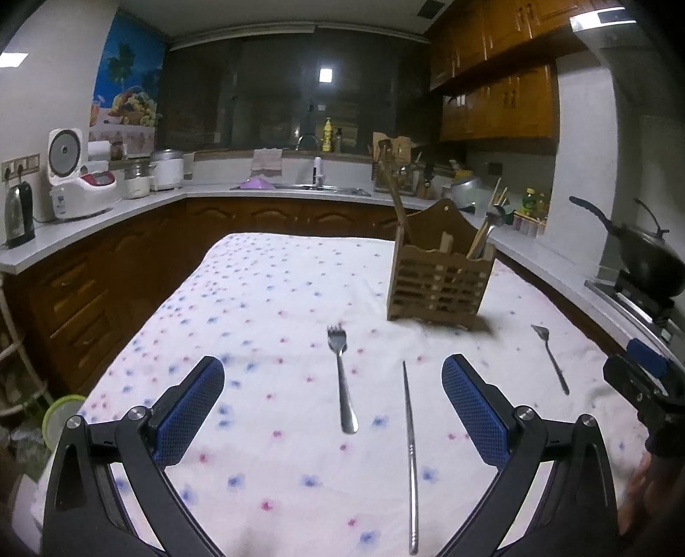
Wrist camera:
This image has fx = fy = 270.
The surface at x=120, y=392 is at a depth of 188 mm.
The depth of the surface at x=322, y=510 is 137 mm.
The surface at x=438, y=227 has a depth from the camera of 394 mm.
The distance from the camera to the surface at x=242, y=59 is 1541 mm.
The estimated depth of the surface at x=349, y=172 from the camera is 1809 mm.
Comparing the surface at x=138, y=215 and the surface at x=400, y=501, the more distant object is the surface at x=138, y=215.
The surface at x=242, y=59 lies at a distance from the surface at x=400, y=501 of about 2576 mm.
